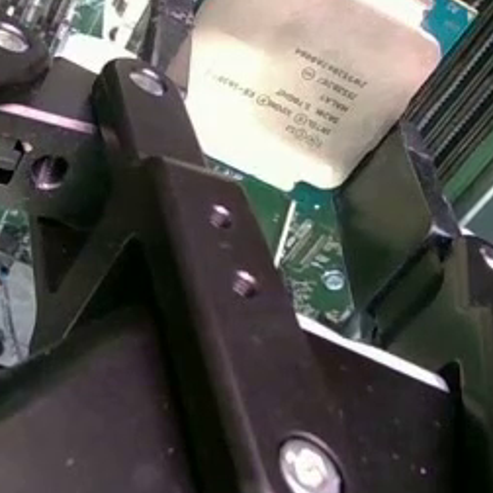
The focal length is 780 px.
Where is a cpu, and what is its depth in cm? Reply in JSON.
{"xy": [319, 49], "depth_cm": 14.2}
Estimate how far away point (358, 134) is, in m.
0.15
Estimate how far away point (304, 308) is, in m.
0.28
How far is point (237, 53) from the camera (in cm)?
14.2
